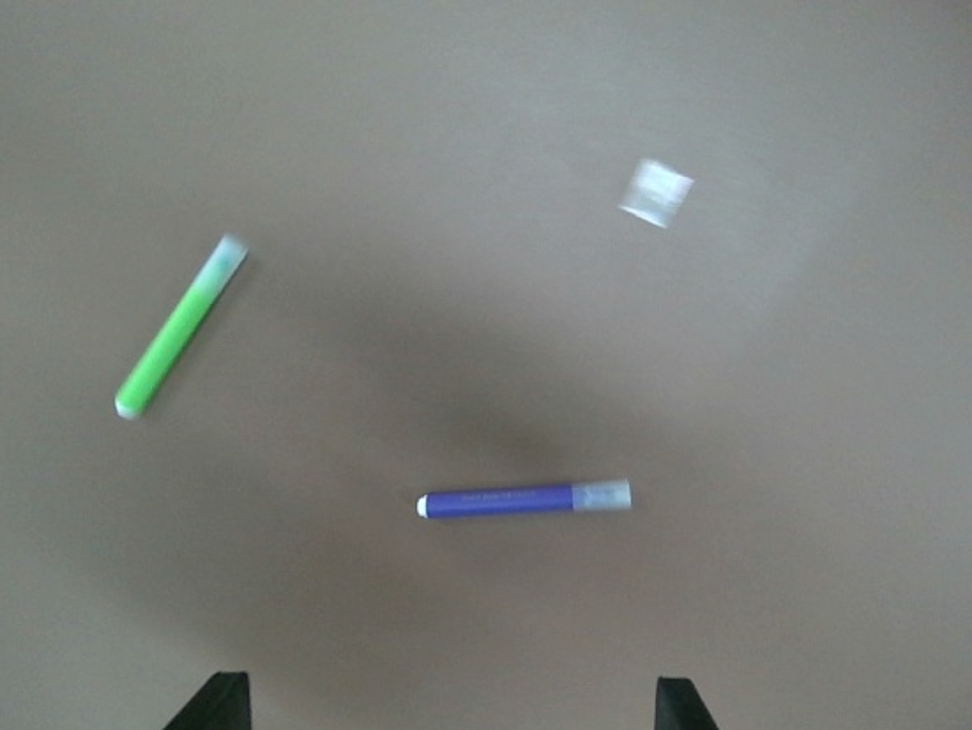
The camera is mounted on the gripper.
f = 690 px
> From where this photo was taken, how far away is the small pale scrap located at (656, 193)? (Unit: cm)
roughly 37.6 centimeters
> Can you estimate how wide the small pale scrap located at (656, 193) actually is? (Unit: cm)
roughly 3.0 centimeters
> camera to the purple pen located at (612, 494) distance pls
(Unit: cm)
roughly 42.6 centimeters
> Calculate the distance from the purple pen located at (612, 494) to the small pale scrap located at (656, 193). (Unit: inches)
roughly 7.0 inches
